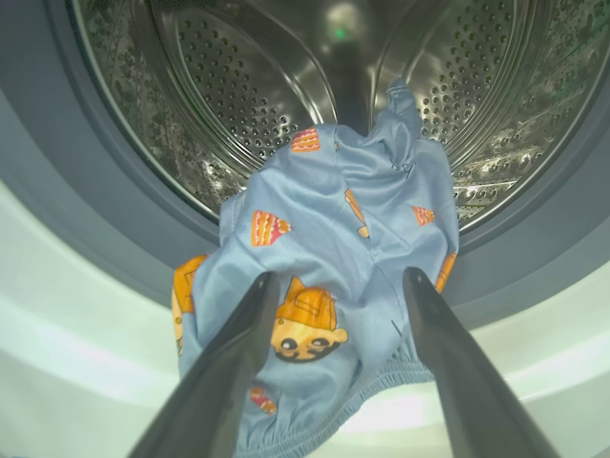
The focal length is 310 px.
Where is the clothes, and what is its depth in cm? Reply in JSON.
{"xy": [337, 217], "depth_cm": 17.6}
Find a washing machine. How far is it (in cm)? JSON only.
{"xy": [578, 355], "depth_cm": 19.5}
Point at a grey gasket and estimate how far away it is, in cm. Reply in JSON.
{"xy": [20, 159], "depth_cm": 12.3}
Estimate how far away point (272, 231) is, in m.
0.15
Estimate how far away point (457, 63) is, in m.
0.43
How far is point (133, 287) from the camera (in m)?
0.17
